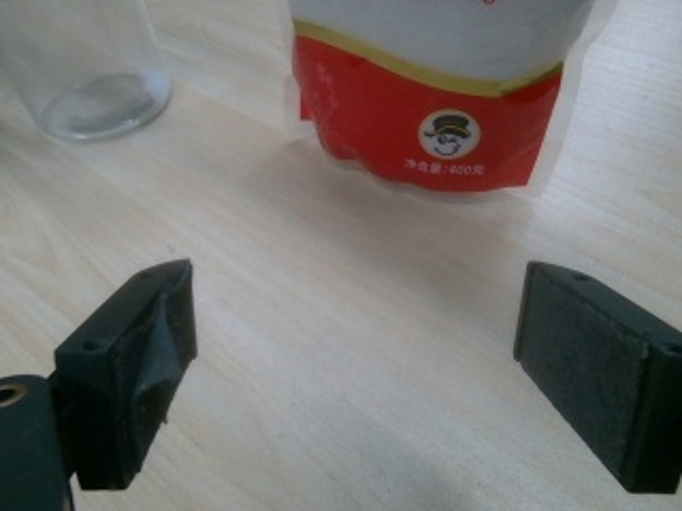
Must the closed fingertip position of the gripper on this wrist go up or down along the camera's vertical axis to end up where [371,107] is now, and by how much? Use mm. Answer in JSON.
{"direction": "up", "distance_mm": 65}

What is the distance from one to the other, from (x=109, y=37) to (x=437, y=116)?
0.546 ft

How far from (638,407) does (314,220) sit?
150mm

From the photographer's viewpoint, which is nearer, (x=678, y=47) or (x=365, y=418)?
(x=365, y=418)

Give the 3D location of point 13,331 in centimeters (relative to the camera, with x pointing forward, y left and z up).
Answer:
(17.1, 12.7, -2.9)

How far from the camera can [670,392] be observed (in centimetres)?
7.0

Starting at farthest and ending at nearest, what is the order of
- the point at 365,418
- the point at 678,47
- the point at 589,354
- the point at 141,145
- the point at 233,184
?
the point at 678,47 → the point at 141,145 → the point at 233,184 → the point at 365,418 → the point at 589,354

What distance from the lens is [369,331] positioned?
0.17 meters

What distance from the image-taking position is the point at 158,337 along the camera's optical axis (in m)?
0.08

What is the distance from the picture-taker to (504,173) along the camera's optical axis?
192 mm

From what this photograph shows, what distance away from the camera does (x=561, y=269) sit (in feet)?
0.31

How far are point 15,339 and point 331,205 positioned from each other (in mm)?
138

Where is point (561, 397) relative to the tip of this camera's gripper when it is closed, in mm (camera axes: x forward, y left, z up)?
(-23, -40, -20)

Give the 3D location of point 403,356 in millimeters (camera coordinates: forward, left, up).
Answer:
(163, -22, -35)

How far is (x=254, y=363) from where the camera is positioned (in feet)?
0.53

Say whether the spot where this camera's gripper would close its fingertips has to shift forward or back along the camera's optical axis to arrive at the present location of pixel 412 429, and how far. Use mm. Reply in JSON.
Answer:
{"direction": "forward", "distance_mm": 34}

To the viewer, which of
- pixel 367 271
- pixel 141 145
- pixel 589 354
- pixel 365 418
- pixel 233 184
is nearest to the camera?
pixel 589 354

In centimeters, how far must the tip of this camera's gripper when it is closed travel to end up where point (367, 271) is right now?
7.5

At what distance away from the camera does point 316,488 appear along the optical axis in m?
0.14

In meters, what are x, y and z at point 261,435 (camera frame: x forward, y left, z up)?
(0.145, 0.025, -0.057)

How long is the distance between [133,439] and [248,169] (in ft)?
0.59

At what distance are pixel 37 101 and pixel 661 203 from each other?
0.30 metres

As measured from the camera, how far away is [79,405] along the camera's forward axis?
0.06 m

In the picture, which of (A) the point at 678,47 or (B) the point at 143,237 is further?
(A) the point at 678,47

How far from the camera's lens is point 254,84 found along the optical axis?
0.28 m

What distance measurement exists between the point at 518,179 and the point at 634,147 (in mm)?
81

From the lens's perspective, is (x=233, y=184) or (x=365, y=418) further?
(x=233, y=184)
